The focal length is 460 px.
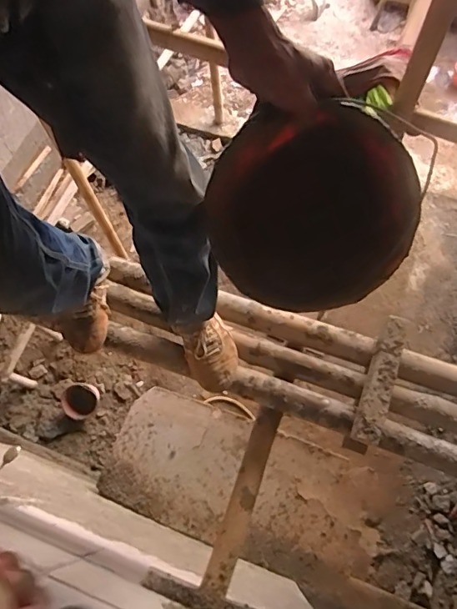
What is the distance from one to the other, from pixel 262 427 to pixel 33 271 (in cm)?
59.2

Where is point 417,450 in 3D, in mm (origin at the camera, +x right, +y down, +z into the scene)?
(367, 284, 902)

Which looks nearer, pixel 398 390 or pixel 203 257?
pixel 203 257

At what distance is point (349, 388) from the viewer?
0.958 metres

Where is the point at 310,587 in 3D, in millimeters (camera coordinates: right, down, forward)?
(321, 1108, 1819)

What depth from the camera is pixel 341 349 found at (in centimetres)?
98.7

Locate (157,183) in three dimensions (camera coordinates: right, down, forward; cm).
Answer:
(-9.0, -15.3, 58.6)

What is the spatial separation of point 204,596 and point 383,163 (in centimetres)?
81.8

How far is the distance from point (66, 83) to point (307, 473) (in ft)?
5.897

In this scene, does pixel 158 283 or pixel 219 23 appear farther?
pixel 158 283

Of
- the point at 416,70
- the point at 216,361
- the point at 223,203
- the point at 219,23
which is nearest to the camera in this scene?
the point at 219,23

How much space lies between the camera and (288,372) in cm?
98.4

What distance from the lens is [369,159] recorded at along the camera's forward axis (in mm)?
523

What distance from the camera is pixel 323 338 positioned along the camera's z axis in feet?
3.276

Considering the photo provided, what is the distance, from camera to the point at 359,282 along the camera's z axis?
562 millimetres

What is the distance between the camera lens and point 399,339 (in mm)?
944

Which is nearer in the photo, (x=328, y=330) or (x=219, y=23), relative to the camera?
(x=219, y=23)

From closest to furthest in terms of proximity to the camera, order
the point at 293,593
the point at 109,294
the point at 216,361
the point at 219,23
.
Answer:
1. the point at 219,23
2. the point at 216,361
3. the point at 109,294
4. the point at 293,593

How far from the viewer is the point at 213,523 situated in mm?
1888

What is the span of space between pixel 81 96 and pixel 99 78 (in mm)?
30

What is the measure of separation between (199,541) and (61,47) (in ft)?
6.067

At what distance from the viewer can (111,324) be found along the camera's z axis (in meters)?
1.016

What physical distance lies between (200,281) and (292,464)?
142.2 centimetres
